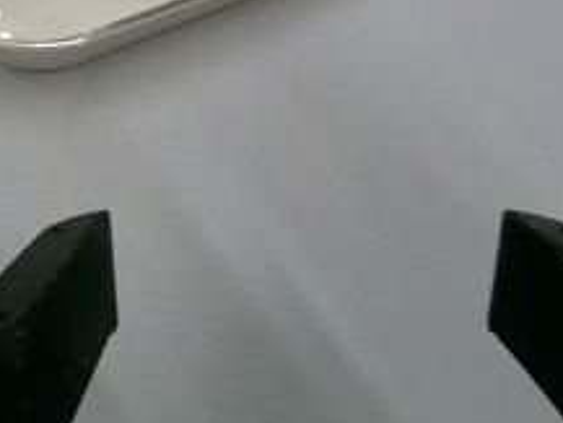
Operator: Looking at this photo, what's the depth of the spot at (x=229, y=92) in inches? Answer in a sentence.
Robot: The camera's distance to the spot at (x=229, y=92) comes out to 6.6 inches.
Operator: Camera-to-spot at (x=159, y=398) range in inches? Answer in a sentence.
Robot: The range from the camera to the spot at (x=159, y=398) is 5.0 inches.
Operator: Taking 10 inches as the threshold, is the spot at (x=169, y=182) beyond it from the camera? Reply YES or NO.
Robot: NO.
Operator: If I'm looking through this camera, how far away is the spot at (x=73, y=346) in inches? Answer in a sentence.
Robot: The distance between the lens and the spot at (x=73, y=346) is 3.1 inches.
